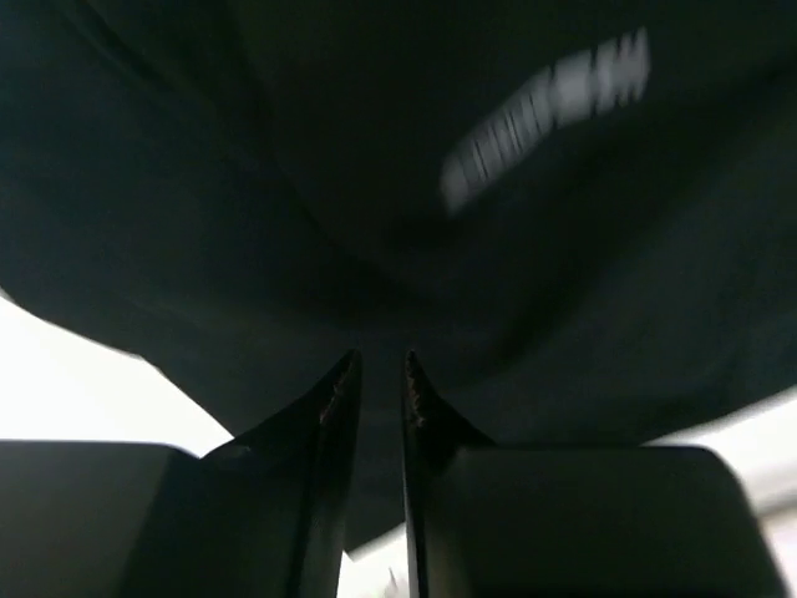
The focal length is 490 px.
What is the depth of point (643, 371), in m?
0.22
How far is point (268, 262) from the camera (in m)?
0.15
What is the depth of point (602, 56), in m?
0.13
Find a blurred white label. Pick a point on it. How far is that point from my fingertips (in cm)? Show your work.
Where the fingertips would meet: at (378, 358), depth ≈ 14.9 cm
Blurred white label: at (548, 118), depth ≈ 13.8 cm
Forward = object depth - fingertip depth = 13.8 - 14.9 = -1.1 cm
Right of the fingertips ≈ 4.9 cm
Down from the fingertips ≈ -6.9 cm
Straight-line distance = sqrt(forward^2 + right^2 + down^2) = sqrt((-1.1)^2 + 4.9^2 + (-6.9)^2) = 8.5 cm
